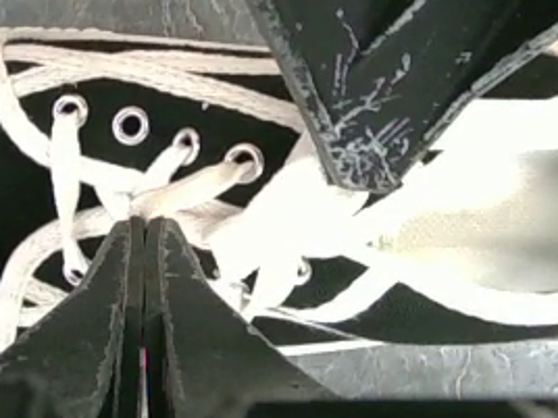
Which is nearer to us in this shot, the spot at (x=59, y=15) or the spot at (x=157, y=159)? Reply in plain English. -> For the spot at (x=59, y=15) versus the spot at (x=157, y=159), closer to the camera is the spot at (x=157, y=159).
The spot at (x=263, y=252) from the spot at (x=363, y=325), distance (cm)? No need to be exact. Reply in plain English. -> The segment joining the spot at (x=263, y=252) and the spot at (x=363, y=325) has a length of 3 cm.
I'm checking: the spot at (x=207, y=59) further than 30 cm from the camera? (yes/no) -> No
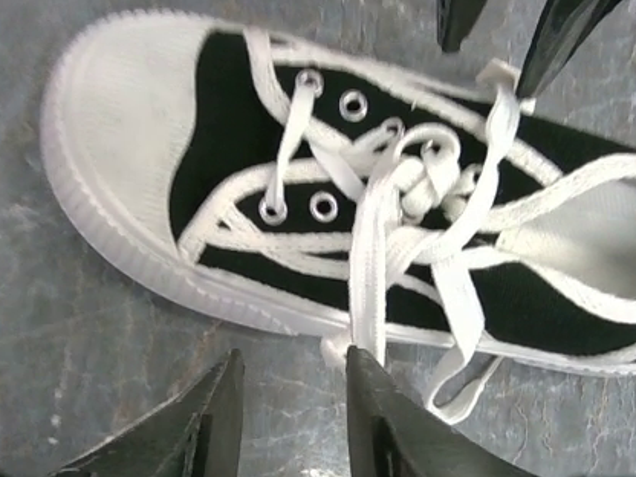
The spot at (x=271, y=381) from the spot at (x=118, y=29), distance (cm)? No need to be exact. Reply in plain English. -> The segment joining the spot at (x=271, y=381) and the spot at (x=118, y=29) has a length of 13 cm.
I'm checking: the spot at (x=493, y=109) further than 40 cm from the camera? (yes/no) -> No
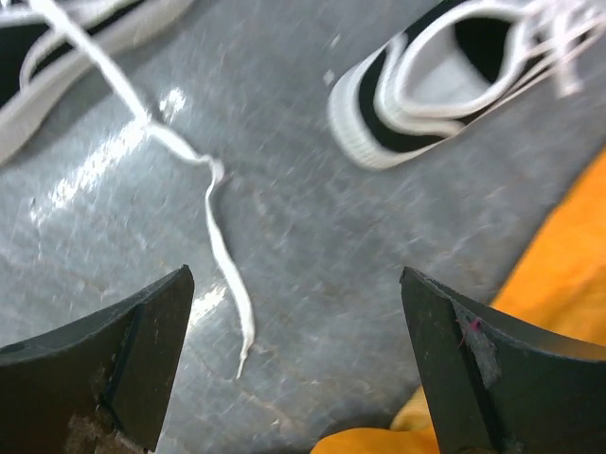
The spot at (x=376, y=212) from the spot at (x=502, y=405), distance (cm)? No need to be exact. Reply in plain English. -> The segment joining the spot at (x=376, y=212) and the spot at (x=502, y=405) has a length of 22 cm.
I'm checking: the spot at (x=250, y=315) further than 20 cm from the camera? (yes/no) -> Yes
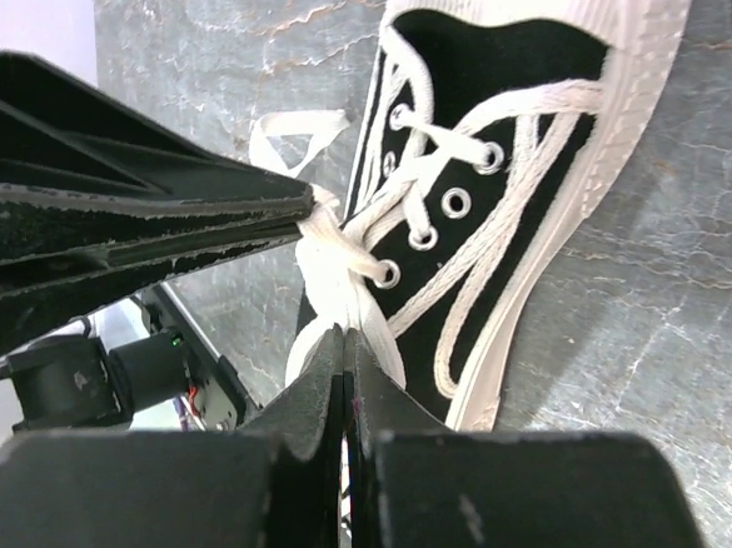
The spot at (x=603, y=168) from the spot at (x=208, y=115), distance (cm)? No need to be exact. Reply in plain English. -> The segment joining the spot at (x=603, y=168) and the spot at (x=208, y=115) has a length of 29 cm.
I'm checking: the spot at (x=184, y=360) further than 20 cm from the camera? (yes/no) -> Yes
